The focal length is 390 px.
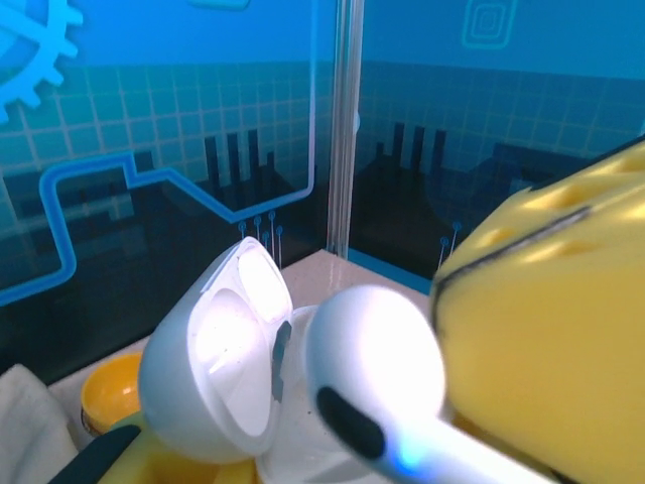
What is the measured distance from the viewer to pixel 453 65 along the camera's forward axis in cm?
65.4

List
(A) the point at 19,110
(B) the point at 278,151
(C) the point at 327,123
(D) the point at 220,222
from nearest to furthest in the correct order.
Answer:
(A) the point at 19,110
(D) the point at 220,222
(B) the point at 278,151
(C) the point at 327,123

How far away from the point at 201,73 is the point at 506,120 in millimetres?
481

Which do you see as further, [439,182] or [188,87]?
[439,182]

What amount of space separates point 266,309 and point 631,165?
67 millimetres

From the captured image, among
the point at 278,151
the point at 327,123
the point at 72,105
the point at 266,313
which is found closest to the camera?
the point at 266,313

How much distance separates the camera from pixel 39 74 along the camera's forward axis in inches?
16.99

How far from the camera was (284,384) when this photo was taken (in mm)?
66

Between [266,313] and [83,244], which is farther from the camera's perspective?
[83,244]

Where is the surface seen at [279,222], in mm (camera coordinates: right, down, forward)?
(-87, -39, 797)

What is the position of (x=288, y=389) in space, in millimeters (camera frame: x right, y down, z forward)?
(-6, 25, 66)

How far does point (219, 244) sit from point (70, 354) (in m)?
0.276

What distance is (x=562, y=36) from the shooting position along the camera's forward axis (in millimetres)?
543

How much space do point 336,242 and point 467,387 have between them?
0.891 m

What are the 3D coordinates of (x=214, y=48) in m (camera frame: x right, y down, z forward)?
(-0.160, -0.285, 0.576)

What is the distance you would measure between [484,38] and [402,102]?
6.77 inches

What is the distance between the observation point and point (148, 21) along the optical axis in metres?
0.499

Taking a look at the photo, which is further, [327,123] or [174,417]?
[327,123]

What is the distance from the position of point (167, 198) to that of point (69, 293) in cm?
18.7

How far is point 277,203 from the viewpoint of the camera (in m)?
0.776

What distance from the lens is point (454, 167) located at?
0.712 meters

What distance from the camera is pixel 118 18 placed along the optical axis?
472mm

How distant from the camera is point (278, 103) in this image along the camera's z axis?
70.0 centimetres
